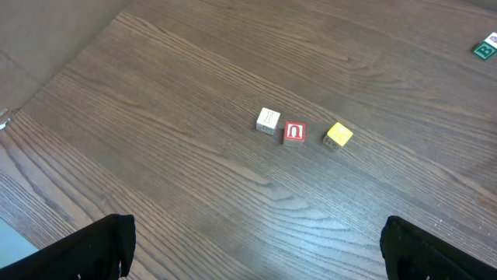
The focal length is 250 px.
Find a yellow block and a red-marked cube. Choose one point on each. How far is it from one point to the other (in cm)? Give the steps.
Yellow block: at (338, 133), depth ≈ 38.6 cm
Red-marked cube: at (293, 138), depth ≈ 38.6 cm
Gap across the image ≈ 7.0 cm
Depth gap = 38.6 - 38.6 = 0.0 cm
Distance = √(gap across the image² + depth gap²) = √(7.0² + 0.0²) = 7.0 cm
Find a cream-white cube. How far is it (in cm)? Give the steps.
Pixel: (266, 124)
Edge pixels: (263, 131), (271, 111)
Size in pixels = √((271 - 263)² + (131 - 111)²) = 22 px
Actual size ≈ 3.5 cm
Distance = focal length · actual size / size in pixels = 250 · 3.5 / 22 = 39.8 cm
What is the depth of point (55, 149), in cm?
42.2
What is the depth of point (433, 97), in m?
0.438
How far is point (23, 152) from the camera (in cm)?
42.2
